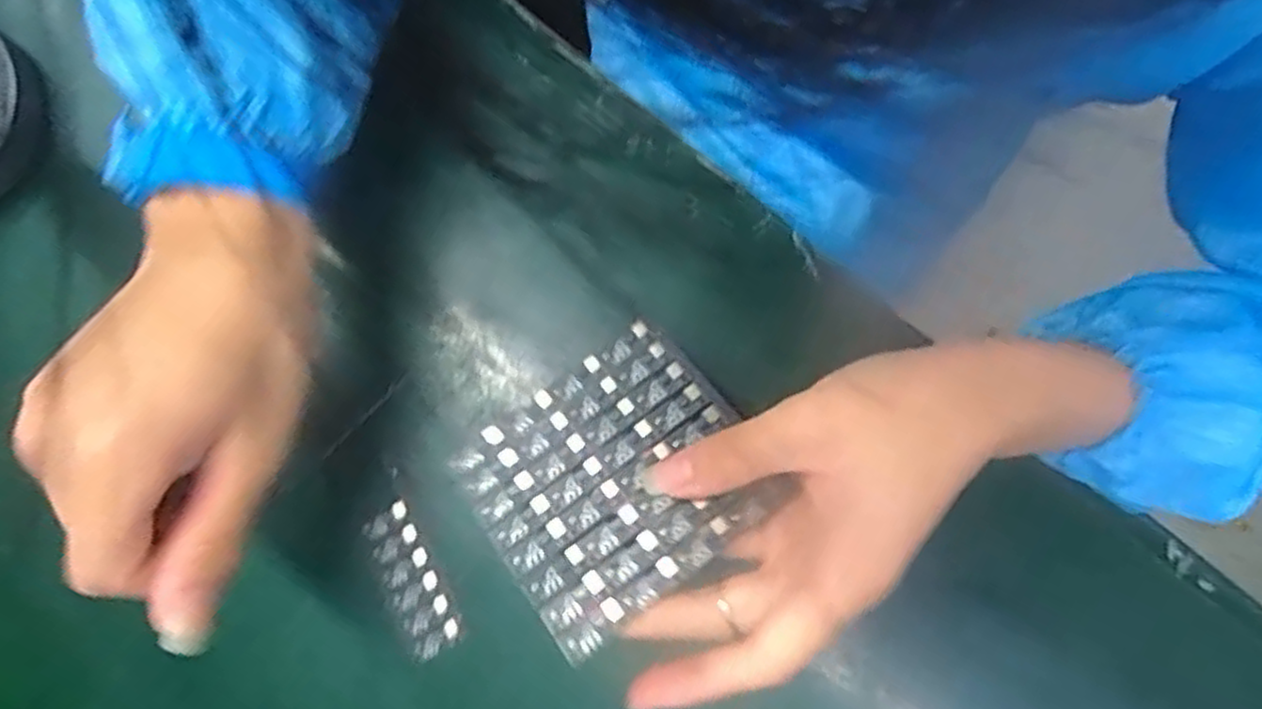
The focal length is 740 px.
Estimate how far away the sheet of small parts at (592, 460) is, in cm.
29.3
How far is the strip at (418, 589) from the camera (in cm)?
35.1
